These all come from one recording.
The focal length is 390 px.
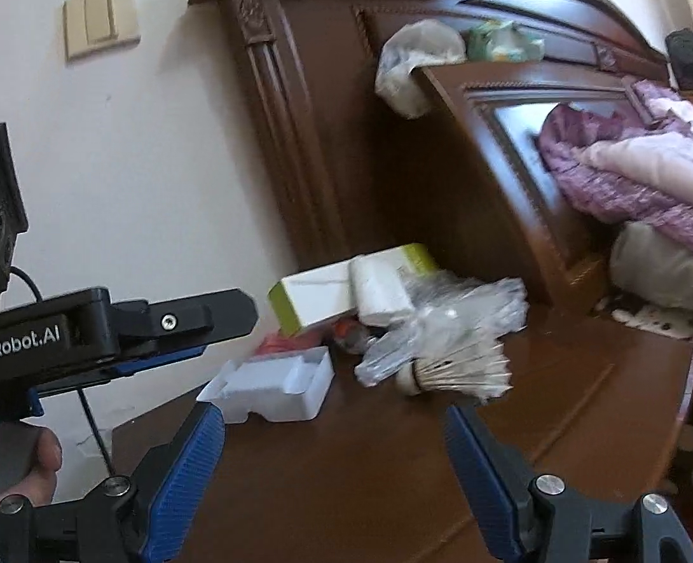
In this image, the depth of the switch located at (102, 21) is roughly 0.298 metres.
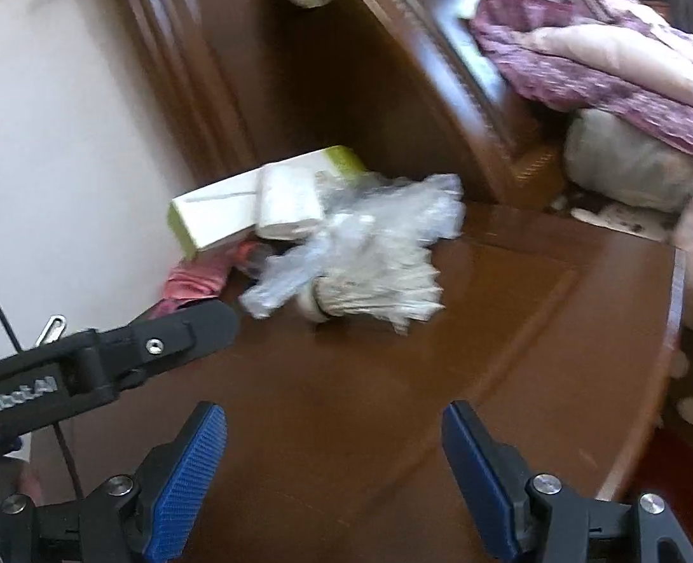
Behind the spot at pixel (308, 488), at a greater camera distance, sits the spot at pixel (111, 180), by 0.177 metres.
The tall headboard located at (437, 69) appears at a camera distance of 0.320 metres.
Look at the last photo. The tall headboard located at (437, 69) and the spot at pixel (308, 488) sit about 0.349 metres from each other.
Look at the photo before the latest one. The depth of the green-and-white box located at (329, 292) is 0.387 metres.
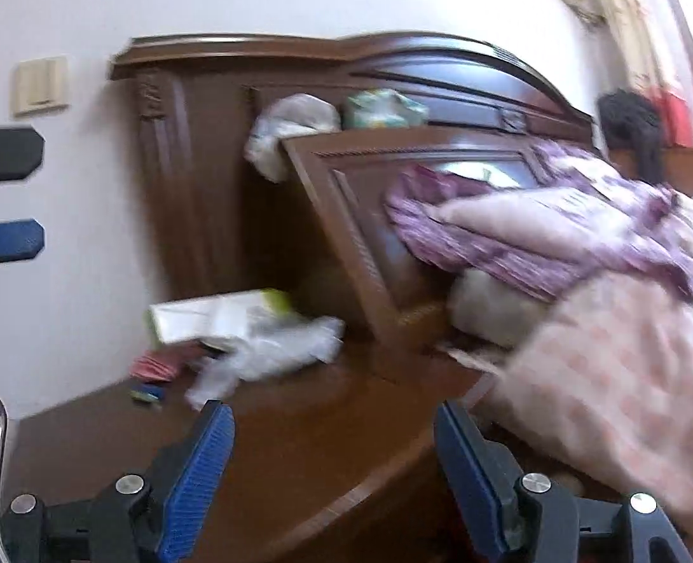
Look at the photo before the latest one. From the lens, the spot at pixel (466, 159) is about 0.331 metres away.
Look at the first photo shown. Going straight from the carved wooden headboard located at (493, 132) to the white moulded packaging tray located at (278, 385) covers 0.363 metres.
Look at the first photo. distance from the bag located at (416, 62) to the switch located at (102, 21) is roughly 0.383 metres
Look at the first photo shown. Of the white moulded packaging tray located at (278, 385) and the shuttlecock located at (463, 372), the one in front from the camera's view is the shuttlecock.
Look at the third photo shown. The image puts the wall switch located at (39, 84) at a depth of 0.370 metres.
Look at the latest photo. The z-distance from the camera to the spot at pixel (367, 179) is 0.576 metres.
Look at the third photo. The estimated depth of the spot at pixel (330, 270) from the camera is 0.513 metres.
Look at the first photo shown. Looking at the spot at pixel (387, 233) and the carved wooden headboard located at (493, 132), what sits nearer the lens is the carved wooden headboard located at (493, 132).
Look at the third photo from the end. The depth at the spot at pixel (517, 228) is 0.389 metres.
